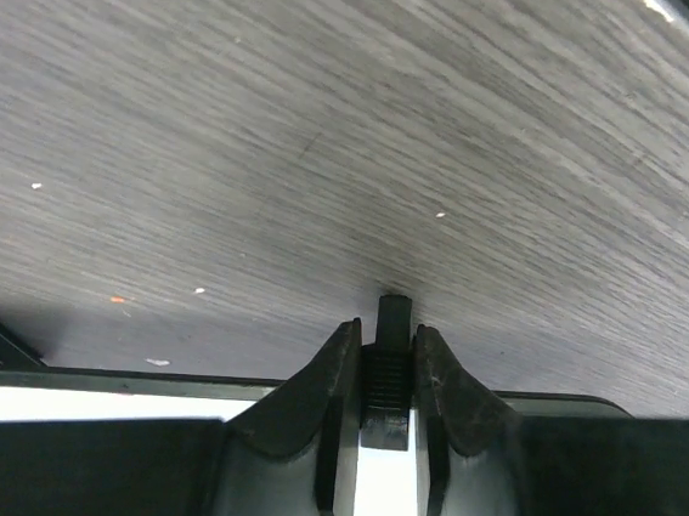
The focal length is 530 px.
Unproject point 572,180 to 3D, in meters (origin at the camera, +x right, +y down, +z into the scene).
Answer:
(0.047, -0.016, 0.105)

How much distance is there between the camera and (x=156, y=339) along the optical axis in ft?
0.625

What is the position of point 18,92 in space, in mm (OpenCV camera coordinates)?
(-61, -31, 106)

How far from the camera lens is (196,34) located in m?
0.090

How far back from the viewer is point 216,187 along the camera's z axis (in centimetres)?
12.1

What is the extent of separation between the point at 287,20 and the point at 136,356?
15.7cm

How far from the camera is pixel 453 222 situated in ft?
0.396

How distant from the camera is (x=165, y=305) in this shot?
6.67 inches

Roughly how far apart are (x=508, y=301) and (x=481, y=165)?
0.179 feet

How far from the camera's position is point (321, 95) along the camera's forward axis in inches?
3.80

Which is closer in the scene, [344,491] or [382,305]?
[344,491]

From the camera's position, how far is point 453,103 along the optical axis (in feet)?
0.309

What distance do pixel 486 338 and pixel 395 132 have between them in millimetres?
88

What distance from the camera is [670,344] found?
155 millimetres

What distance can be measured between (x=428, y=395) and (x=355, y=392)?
0.080ft

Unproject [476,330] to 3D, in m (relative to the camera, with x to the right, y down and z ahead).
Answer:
(0.042, 0.023, 0.161)

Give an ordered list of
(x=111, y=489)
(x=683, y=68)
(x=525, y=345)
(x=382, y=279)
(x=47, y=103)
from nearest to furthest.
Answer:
(x=111, y=489) < (x=683, y=68) < (x=47, y=103) < (x=382, y=279) < (x=525, y=345)

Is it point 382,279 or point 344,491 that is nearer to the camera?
point 344,491

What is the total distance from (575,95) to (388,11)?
36mm

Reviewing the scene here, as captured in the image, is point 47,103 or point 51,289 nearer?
point 47,103

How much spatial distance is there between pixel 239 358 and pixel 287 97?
0.122m

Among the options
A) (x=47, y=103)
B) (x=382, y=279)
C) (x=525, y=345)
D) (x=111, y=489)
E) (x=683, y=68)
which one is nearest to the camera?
(x=111, y=489)

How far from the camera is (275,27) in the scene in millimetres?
87
